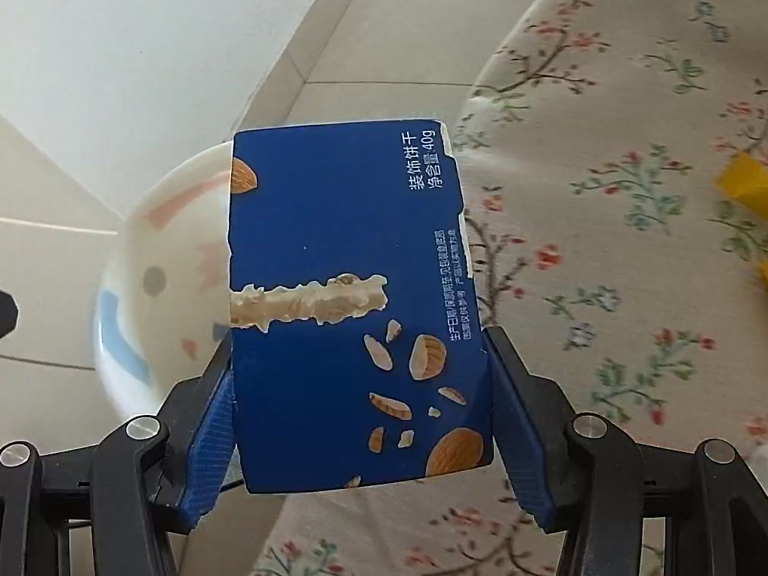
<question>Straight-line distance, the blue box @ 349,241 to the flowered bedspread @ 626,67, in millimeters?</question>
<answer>176</answer>
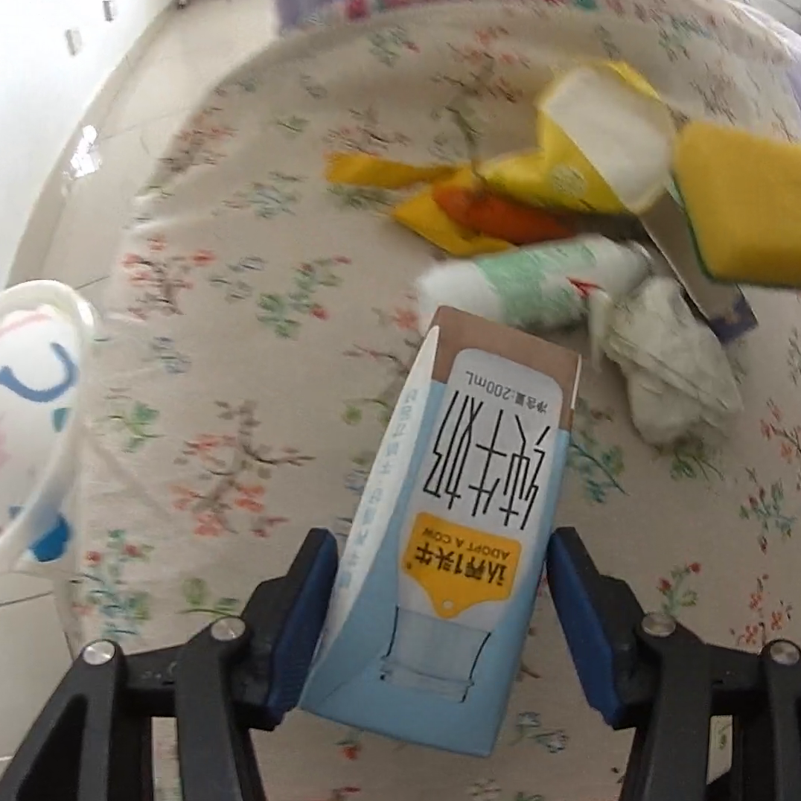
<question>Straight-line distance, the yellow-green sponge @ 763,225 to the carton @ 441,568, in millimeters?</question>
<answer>142</answer>
